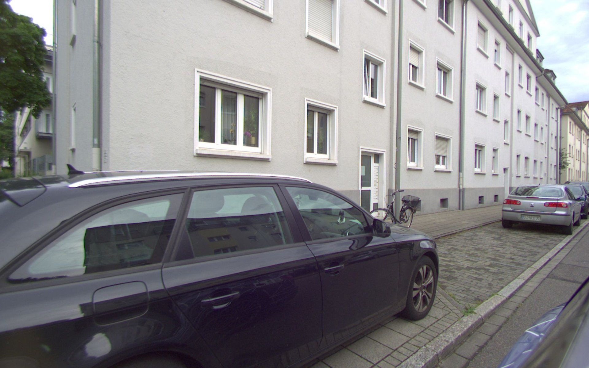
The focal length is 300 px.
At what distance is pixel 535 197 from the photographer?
355 inches

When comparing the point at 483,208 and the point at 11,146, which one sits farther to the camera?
the point at 11,146

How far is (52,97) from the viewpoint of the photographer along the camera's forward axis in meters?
12.2

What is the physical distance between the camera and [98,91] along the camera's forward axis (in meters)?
5.25

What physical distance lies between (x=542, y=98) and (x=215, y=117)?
105 ft

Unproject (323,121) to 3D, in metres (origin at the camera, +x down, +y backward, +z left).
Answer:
(-1.68, -9.04, -0.97)

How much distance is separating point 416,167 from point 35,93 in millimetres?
17316

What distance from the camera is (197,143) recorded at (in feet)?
19.8

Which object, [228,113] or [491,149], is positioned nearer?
[228,113]

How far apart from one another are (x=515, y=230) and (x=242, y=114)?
8.76 m

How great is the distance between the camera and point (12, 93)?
1519cm

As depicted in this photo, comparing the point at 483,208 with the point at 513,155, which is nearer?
the point at 483,208

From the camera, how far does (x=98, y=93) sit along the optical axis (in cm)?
526

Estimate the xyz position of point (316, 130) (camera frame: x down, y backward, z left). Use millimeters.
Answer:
(-1324, -8335, -713)

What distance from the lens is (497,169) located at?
18364mm

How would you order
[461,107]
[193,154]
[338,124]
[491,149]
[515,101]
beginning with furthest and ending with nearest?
[515,101], [491,149], [461,107], [338,124], [193,154]

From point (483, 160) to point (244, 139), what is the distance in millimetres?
15215

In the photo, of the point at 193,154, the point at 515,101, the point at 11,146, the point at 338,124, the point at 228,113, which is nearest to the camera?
the point at 193,154

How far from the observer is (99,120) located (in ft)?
17.4

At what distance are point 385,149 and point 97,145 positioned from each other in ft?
27.6

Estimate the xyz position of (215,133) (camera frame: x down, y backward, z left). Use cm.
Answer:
(-94, -637, 156)

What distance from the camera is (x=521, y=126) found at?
21956 mm

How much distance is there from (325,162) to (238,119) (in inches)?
108
